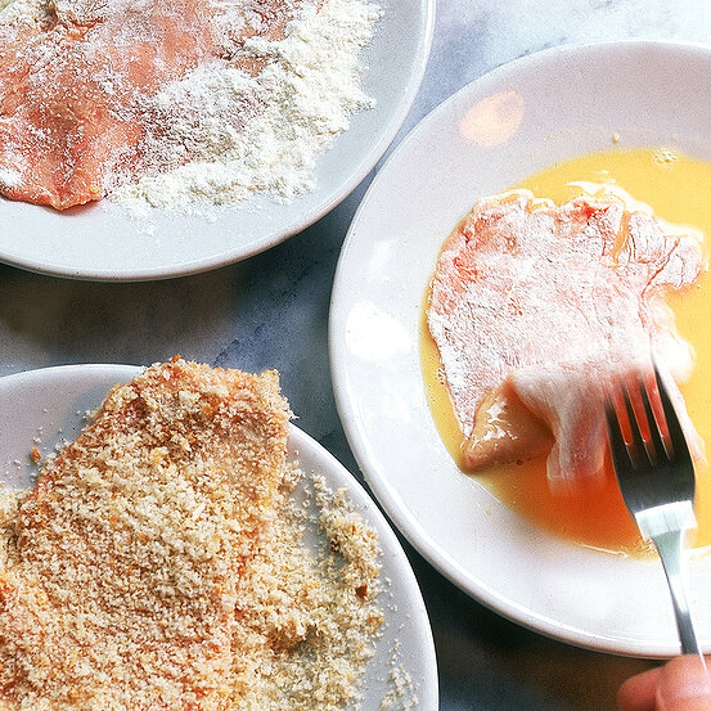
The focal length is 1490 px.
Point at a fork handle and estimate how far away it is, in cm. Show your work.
Position in the image: (678, 588)
Endpoints: (667, 531), (692, 656)
Apparent size = sqrt((692 - 667)**2 + (656 - 531)**2) = 127 px
True size ~ 4.0 cm
Distance from the camera = focal length * true size / apparent size = 1490 * 4.0 / 127 = 46.9 cm
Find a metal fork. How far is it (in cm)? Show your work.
Position in the image: (656, 486)
Endpoints: (639, 381), (702, 658)
Apparent size = sqrt((702 - 639)**2 + (658 - 381)**2) = 284 px
True size ~ 9.3 cm
Distance from the camera = focal length * true size / apparent size = 1490 * 9.3 / 284 = 48.8 cm
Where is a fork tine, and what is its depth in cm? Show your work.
Position in the image: (671, 418)
Endpoints: (655, 363), (683, 453)
Apparent size = sqrt((683 - 655)**2 + (453 - 363)**2) = 94 px
True size ~ 3.1 cm
Distance from the camera = focal length * true size / apparent size = 1490 * 3.1 / 94 = 49.1 cm
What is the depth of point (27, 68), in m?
0.536
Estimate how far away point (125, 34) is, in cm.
54.0
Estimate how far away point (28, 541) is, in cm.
47.4
